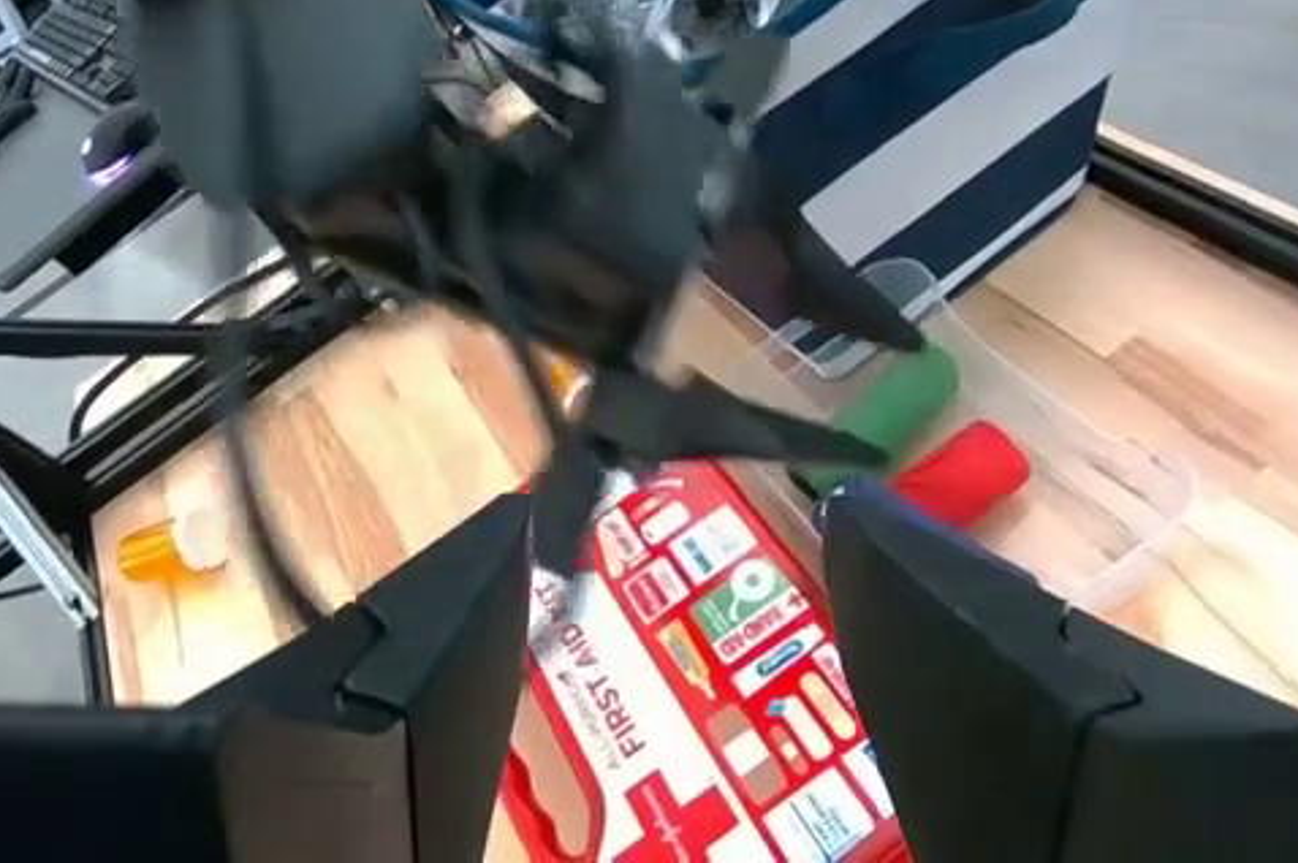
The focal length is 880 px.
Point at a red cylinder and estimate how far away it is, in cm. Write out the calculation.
Location: (962, 462)
Edge pixels: (938, 446), (993, 509)
Size in the image = √((993 - 938)² + (509 - 446)²) = 84 px
Physical size ≈ 4.0 cm
Depth = focal length × physical size / size in the image = 880 × 4.0 / 84 = 41.9 cm
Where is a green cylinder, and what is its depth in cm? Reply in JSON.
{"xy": [900, 403], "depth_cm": 47.5}
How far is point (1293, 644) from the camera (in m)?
0.376
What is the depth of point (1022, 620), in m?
0.071
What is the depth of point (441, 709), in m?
0.067
